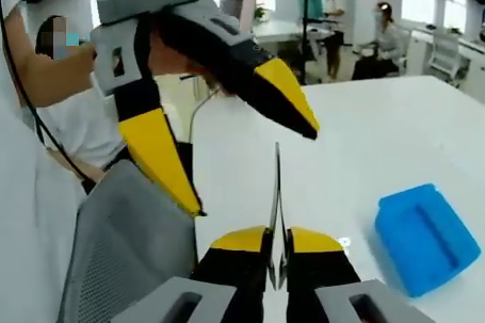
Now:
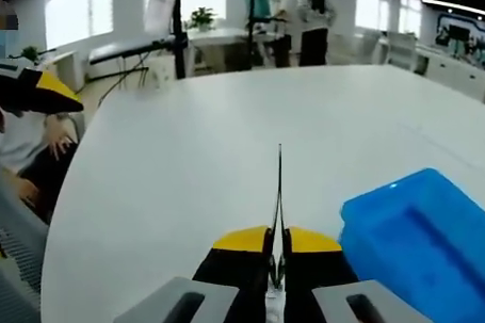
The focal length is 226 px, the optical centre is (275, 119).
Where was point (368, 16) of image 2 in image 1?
[414, 9]
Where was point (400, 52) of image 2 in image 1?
[444, 52]
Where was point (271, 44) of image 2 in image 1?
[323, 41]
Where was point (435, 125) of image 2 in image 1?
[454, 144]
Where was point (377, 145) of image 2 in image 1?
[407, 161]
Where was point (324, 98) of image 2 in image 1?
[374, 117]
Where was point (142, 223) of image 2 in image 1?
[268, 208]
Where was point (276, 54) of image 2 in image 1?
[328, 51]
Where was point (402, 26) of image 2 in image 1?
[447, 19]
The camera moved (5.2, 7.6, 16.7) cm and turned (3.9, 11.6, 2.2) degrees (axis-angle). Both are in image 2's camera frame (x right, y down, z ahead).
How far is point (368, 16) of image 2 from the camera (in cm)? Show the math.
Match in image 1: (414, 9)
Lens distortion: too large to triangulate
Depth ≈ 462.7 cm
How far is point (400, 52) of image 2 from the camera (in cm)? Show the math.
Match in image 1: (444, 52)
Lens distortion: too large to triangulate
Depth ≈ 243.1 cm
